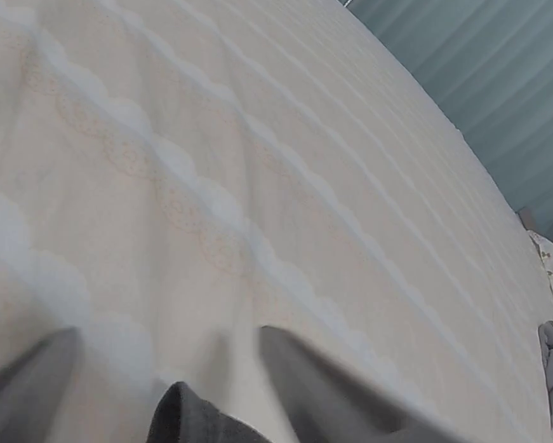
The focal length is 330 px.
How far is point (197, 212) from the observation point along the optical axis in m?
0.14

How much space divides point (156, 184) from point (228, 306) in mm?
58

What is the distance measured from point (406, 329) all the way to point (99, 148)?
21.9cm

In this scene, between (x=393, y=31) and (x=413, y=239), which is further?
(x=393, y=31)

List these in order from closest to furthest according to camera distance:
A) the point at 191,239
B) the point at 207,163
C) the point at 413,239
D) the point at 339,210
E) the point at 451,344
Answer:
1. the point at 191,239
2. the point at 207,163
3. the point at 339,210
4. the point at 451,344
5. the point at 413,239

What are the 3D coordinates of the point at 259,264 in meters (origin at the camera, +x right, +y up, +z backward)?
(-0.007, -0.020, -0.154)

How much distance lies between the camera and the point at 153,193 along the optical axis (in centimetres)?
12.7

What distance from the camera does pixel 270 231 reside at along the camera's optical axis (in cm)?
16.9

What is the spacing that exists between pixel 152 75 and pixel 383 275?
0.644 feet

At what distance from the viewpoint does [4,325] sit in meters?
0.07

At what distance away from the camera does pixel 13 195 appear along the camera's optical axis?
8.4 centimetres

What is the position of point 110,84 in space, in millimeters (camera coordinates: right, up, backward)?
(-78, 66, -135)

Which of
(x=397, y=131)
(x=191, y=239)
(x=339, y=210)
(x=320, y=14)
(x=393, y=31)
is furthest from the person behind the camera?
(x=393, y=31)

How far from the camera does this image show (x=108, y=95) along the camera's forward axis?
132 millimetres

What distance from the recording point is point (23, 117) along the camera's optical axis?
0.10 meters

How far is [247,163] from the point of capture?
18.0 cm

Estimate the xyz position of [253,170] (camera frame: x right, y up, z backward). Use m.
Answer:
(-0.012, 0.028, -0.181)

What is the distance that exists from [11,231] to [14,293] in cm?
2.1

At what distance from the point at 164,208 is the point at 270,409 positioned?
0.09 metres

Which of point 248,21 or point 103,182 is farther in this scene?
point 248,21

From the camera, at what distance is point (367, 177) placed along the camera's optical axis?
293mm

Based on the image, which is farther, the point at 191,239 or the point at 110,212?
the point at 191,239

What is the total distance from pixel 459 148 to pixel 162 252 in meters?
0.92
